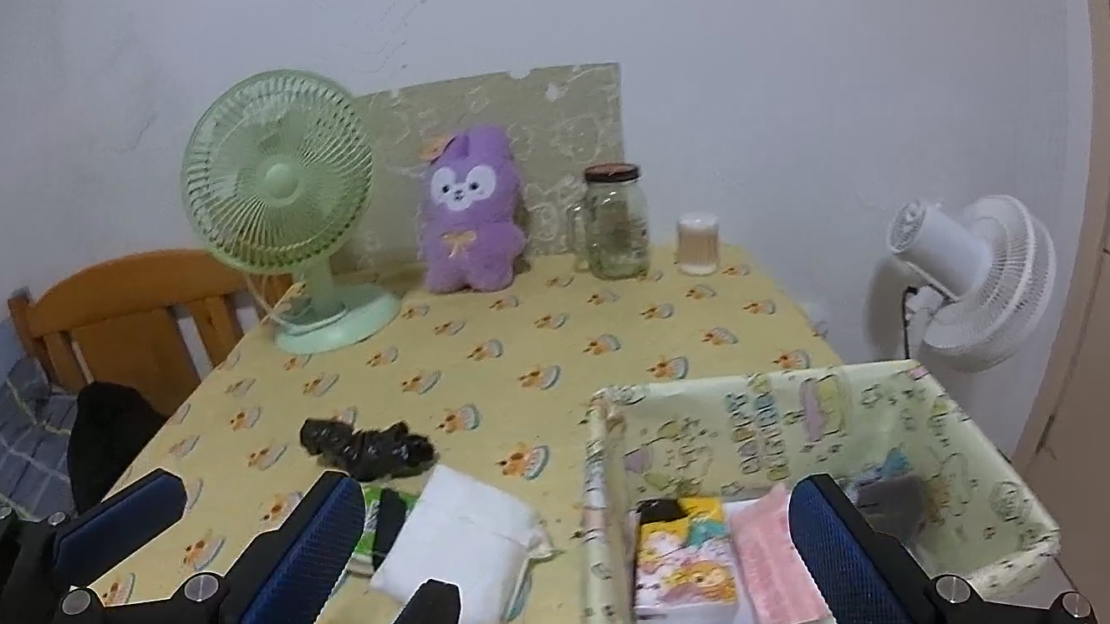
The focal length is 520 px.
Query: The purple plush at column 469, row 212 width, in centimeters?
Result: 13.5cm.
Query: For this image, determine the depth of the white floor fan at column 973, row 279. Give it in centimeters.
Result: 59.3cm.
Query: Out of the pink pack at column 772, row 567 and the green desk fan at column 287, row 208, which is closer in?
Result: The pink pack.
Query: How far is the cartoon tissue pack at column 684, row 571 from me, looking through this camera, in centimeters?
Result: 23.2cm.
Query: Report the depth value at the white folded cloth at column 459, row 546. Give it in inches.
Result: 10.0in.
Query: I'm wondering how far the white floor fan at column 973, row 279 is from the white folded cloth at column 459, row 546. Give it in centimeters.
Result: 75.8cm.
